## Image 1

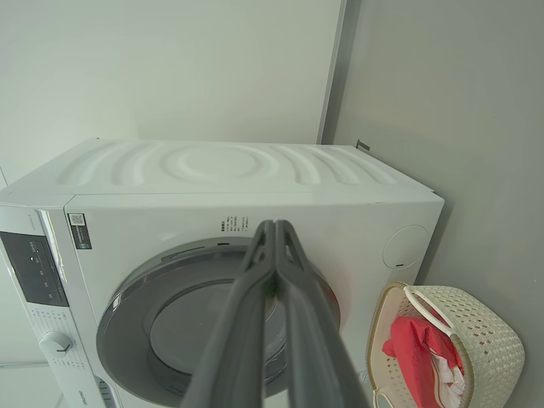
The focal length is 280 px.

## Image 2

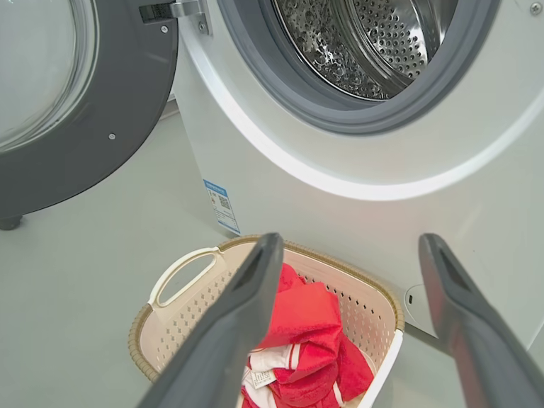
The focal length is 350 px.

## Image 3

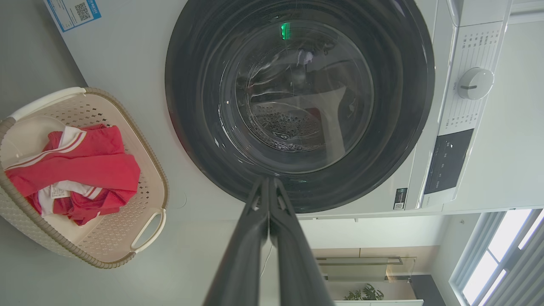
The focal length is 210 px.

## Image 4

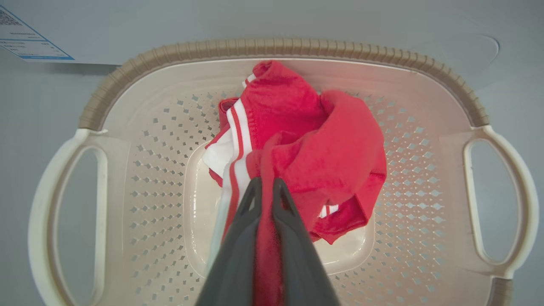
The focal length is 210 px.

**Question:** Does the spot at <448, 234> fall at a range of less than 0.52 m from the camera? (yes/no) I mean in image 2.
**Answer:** yes

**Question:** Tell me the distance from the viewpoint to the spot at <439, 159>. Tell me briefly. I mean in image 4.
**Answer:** The camera is 0.167 m from the spot at <439, 159>.

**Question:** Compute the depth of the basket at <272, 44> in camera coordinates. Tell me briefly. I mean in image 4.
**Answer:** Depth: 0.144 m.

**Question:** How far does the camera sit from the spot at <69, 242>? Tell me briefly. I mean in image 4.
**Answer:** I'd estimate 0.242 m.

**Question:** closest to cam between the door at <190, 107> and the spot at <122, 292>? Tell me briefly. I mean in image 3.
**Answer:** It looks like the door at <190, 107> is nearer.

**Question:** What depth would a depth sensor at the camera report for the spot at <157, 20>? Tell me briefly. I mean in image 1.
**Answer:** I'd estimate 0.625 m.

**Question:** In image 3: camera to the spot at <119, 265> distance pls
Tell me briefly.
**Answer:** Looks like 0.322 m.

